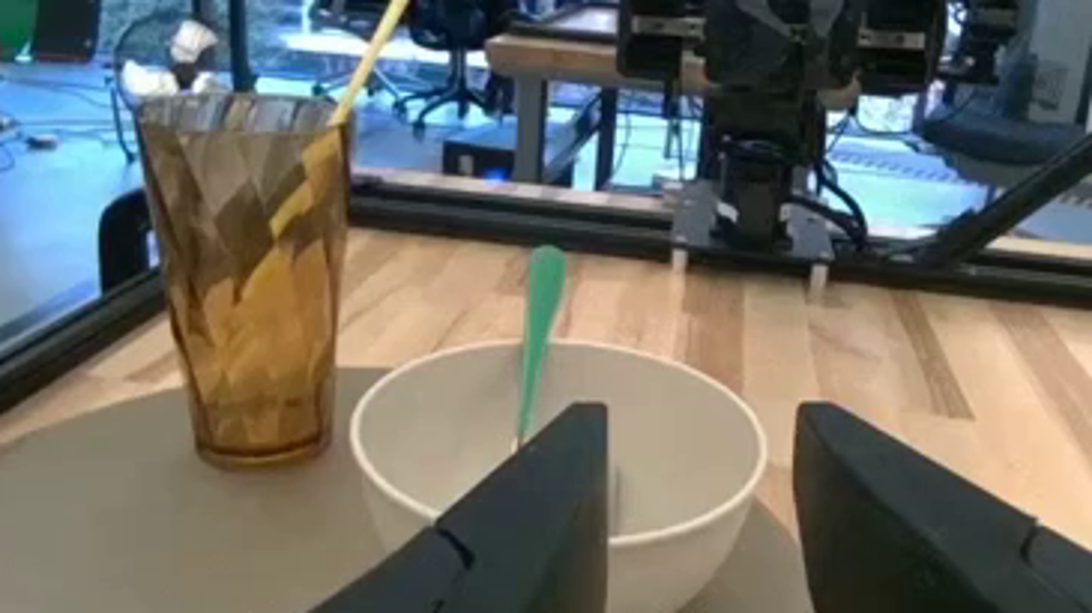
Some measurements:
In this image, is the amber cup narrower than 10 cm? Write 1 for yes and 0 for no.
1

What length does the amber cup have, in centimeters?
16.9

